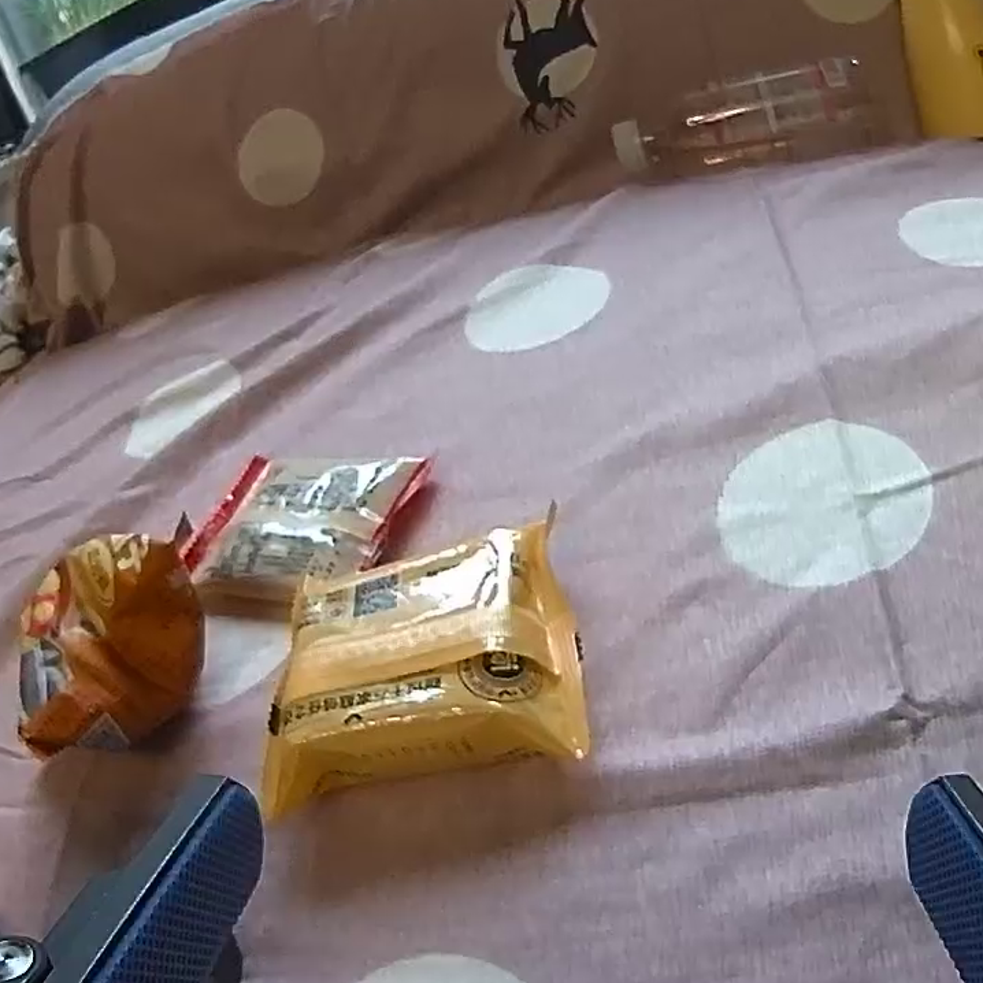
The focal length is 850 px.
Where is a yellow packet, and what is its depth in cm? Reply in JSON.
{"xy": [430, 678], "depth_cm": 20.5}
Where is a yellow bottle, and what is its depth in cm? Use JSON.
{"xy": [957, 48], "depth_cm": 41.0}
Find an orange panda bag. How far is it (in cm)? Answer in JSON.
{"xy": [115, 650], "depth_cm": 23.5}
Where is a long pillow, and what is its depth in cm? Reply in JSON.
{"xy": [389, 117], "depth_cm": 51.0}
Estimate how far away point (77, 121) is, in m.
0.508
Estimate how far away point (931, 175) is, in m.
0.394
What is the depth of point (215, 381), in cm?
41.6
